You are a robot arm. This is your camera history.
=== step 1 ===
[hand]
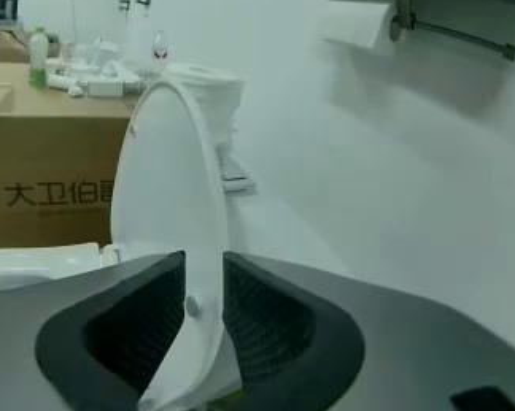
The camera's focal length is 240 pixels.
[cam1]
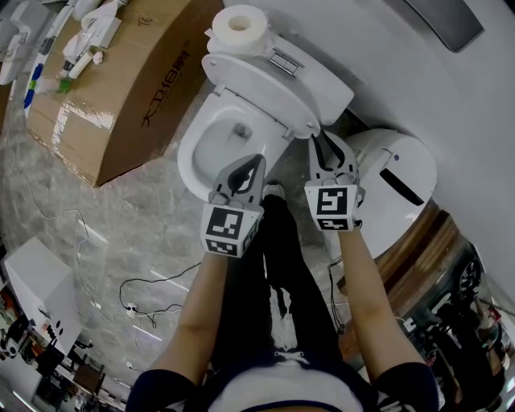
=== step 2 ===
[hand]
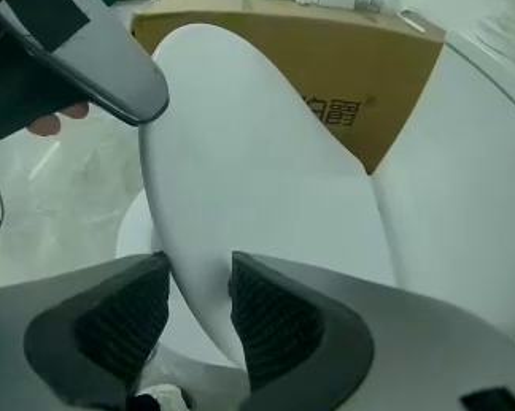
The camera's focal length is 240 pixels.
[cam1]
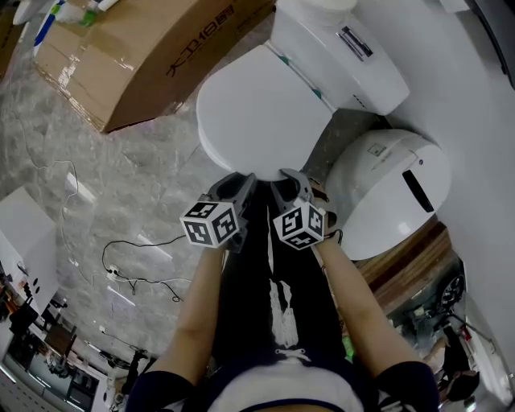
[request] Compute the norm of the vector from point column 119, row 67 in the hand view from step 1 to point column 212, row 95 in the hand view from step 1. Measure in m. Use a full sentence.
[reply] The Euclidean distance from point column 119, row 67 in the hand view from step 1 to point column 212, row 95 in the hand view from step 1 measures 0.593 m.
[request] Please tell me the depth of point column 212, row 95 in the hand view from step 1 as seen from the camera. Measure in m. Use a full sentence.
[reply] The camera's distance to point column 212, row 95 in the hand view from step 1 comes out to 0.267 m.
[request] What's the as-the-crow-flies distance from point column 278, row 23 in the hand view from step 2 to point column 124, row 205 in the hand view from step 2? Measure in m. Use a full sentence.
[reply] Taking depth into account, point column 278, row 23 in the hand view from step 2 and point column 124, row 205 in the hand view from step 2 are 0.777 m apart.
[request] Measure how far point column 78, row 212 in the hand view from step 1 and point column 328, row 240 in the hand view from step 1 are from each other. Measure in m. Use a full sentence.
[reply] As the crow flies, point column 78, row 212 in the hand view from step 1 to point column 328, row 240 in the hand view from step 1 is 0.635 m.
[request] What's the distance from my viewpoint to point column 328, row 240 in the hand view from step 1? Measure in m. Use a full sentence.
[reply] In camera coordinates, point column 328, row 240 in the hand view from step 1 has a depth of 0.447 m.
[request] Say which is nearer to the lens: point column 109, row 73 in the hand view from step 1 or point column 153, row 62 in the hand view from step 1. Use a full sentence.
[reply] Between point column 109, row 73 in the hand view from step 1 and point column 153, row 62 in the hand view from step 1, the lens is nearest to point column 109, row 73 in the hand view from step 1.
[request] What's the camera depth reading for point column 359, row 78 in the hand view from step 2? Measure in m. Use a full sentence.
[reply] Seen from the camera, point column 359, row 78 in the hand view from step 2 lies at a depth of 0.505 m.
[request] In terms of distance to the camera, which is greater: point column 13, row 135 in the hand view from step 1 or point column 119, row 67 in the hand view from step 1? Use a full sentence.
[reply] Of point column 13, row 135 in the hand view from step 1 and point column 119, row 67 in the hand view from step 1, the more distant from the viewpoint is point column 119, row 67 in the hand view from step 1.
